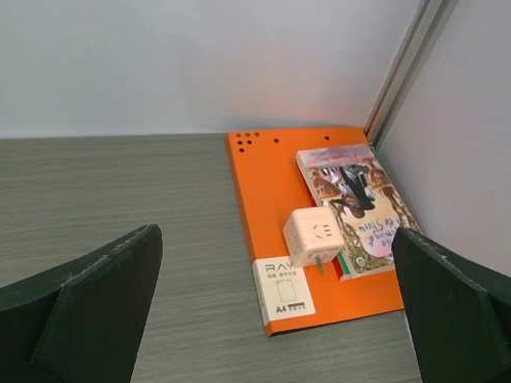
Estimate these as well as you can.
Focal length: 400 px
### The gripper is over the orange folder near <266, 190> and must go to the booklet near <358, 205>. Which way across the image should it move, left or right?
Right

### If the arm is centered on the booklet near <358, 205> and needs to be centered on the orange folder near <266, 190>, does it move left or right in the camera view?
Left

